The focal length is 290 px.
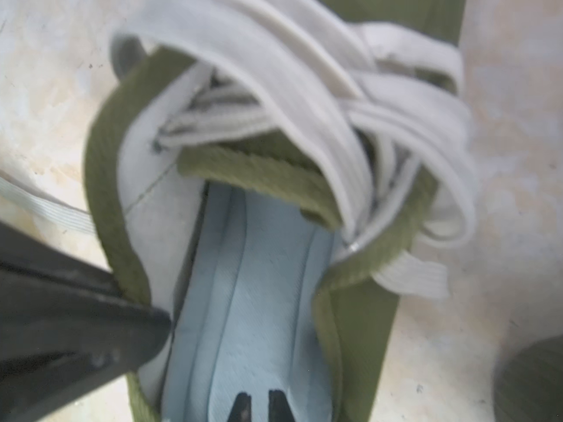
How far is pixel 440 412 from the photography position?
0.449 ft

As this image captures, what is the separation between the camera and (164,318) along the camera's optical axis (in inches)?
3.29

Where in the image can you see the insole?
[254, 292]

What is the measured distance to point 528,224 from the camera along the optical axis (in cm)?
13.6

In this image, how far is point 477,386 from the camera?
5.32 inches

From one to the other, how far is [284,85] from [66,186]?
186 millimetres

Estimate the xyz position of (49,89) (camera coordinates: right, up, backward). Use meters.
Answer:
(-0.156, 0.076, -0.190)

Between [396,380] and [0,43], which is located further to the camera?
[0,43]

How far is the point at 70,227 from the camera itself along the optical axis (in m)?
0.180

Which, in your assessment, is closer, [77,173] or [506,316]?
[506,316]

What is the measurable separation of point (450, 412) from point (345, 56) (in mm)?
151

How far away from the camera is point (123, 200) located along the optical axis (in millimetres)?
66

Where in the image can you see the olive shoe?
(368, 324)

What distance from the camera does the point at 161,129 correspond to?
0.067m

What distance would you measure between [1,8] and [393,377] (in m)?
0.335

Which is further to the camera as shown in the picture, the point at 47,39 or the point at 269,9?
the point at 47,39

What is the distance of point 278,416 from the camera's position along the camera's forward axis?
76mm

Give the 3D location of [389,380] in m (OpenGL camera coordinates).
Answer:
(0.052, -0.077, -0.141)

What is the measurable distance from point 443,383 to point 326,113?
135 millimetres
